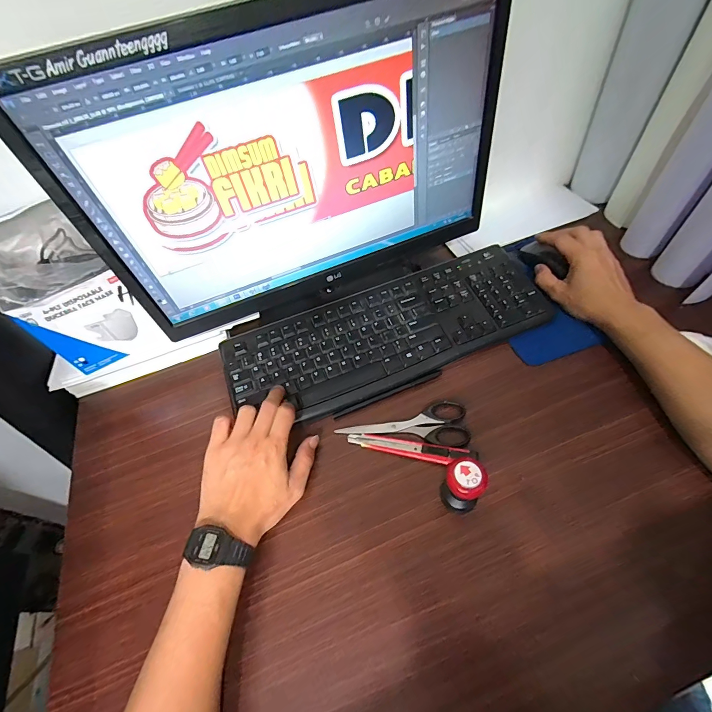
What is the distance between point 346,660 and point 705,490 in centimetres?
37.3

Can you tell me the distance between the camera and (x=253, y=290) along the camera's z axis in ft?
1.419

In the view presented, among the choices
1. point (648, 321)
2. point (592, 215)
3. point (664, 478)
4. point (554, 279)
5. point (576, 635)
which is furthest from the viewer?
point (592, 215)

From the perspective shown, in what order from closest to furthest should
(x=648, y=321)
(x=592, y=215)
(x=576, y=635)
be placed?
(x=576, y=635), (x=648, y=321), (x=592, y=215)

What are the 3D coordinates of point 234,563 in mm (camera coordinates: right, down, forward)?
(-108, 184, 311)

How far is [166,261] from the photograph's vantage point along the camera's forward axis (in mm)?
370

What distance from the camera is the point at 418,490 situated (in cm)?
37.3

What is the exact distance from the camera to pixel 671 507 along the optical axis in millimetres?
341

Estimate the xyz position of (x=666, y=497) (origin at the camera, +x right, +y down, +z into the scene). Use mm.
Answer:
(306, 139, 347)

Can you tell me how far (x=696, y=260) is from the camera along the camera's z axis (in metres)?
0.464

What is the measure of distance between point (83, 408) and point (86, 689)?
32.0 centimetres

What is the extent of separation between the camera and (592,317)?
0.453 m

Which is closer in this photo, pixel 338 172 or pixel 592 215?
pixel 338 172

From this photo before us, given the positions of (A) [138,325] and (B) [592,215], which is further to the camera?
(B) [592,215]

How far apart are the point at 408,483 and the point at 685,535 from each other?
0.262 metres

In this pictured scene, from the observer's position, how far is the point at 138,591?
36.2 centimetres

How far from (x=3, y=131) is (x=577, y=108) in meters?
0.716

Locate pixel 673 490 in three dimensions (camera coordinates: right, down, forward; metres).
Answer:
(0.314, 0.134, 0.348)

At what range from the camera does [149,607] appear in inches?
14.00

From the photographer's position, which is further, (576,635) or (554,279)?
(554,279)

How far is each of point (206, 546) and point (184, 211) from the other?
0.311m

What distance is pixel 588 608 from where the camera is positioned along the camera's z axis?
0.308 m

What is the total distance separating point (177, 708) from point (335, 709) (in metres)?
0.123
